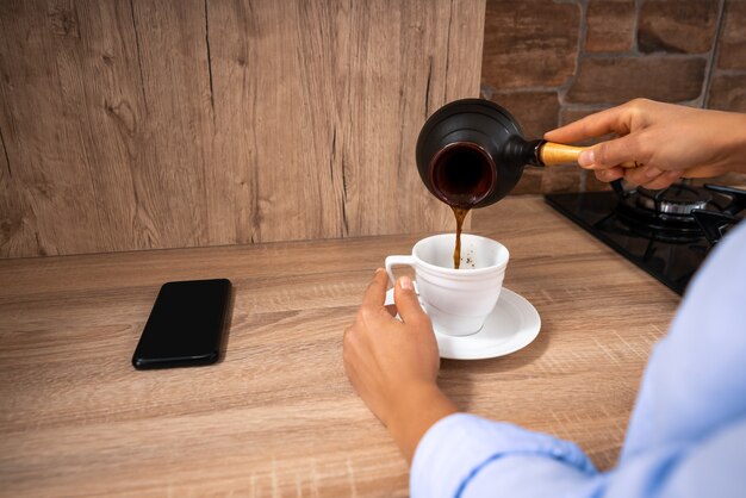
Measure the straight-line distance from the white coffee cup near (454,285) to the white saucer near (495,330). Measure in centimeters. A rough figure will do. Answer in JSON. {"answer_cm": 7}
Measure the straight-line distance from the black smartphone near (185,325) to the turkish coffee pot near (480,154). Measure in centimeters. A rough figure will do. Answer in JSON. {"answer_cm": 32}
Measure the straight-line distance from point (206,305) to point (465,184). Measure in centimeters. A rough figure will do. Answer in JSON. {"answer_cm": 28}
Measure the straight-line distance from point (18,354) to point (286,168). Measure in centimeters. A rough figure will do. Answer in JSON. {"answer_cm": 35}
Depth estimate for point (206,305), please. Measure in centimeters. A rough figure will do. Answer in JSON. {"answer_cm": 74}
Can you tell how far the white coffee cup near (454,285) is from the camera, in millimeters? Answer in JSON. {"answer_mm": 656}
